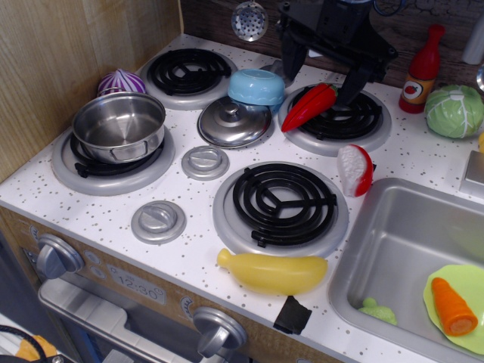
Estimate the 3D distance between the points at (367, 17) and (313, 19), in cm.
4.4
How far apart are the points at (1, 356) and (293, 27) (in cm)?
31.2
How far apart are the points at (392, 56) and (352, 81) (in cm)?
3.8
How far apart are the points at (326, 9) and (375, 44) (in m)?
0.050
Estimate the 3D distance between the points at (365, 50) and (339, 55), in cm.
2.8
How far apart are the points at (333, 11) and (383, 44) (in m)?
0.051
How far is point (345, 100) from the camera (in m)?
0.406
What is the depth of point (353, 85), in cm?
38.4
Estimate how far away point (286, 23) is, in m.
0.388
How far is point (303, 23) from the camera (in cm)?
36.7
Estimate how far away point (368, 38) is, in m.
0.363
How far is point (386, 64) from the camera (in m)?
0.365
